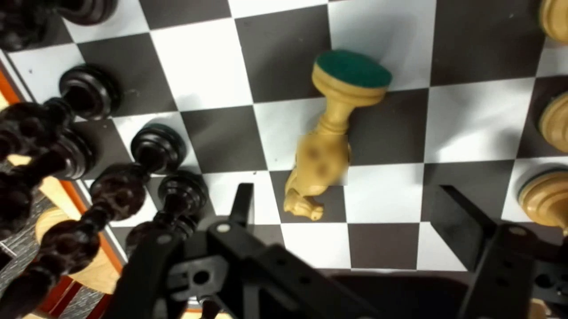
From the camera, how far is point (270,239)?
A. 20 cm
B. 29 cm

A

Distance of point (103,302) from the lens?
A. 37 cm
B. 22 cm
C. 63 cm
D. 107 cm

D

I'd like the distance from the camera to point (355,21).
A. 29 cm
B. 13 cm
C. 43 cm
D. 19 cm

B

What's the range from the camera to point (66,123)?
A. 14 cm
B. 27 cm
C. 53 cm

A

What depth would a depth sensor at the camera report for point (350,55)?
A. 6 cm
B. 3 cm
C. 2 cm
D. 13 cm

D

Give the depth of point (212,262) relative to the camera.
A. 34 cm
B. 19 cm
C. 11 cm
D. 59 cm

C

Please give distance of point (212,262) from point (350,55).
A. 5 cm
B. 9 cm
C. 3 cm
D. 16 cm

B

